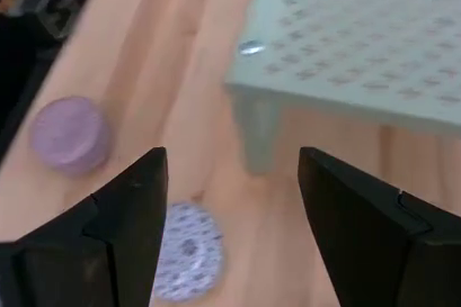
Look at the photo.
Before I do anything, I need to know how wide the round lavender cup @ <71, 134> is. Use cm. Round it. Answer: Just about 6 cm.
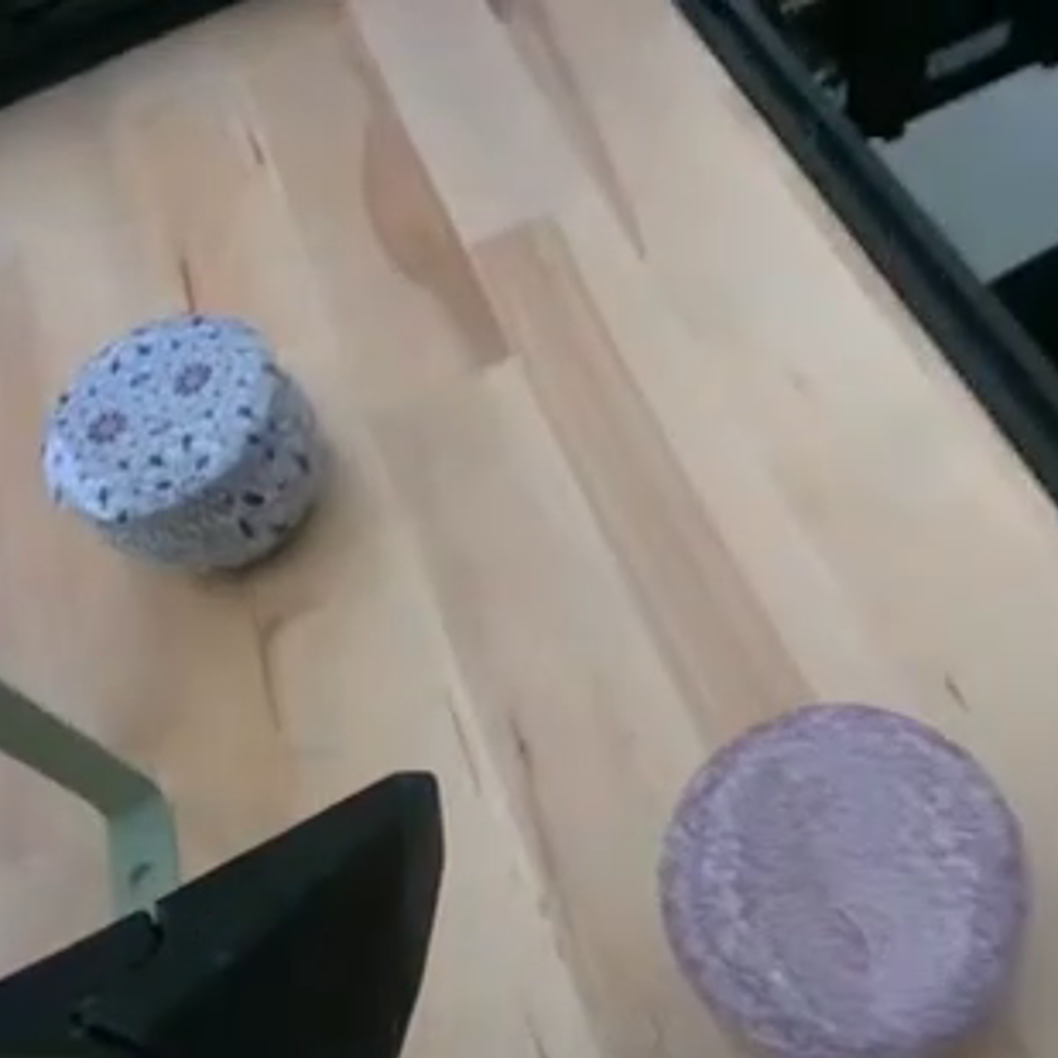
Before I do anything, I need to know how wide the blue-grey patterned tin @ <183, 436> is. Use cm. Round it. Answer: Just about 6 cm.
